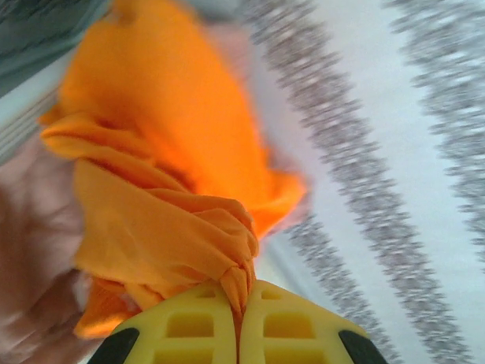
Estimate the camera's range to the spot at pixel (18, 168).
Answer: 267 mm
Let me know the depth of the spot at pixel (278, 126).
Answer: 425 mm
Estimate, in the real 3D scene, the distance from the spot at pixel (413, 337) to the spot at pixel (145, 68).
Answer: 665 mm
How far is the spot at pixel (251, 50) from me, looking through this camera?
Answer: 372 mm
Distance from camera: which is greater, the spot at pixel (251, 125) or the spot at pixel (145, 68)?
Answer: The spot at pixel (251, 125)
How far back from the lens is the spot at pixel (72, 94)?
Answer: 240 mm
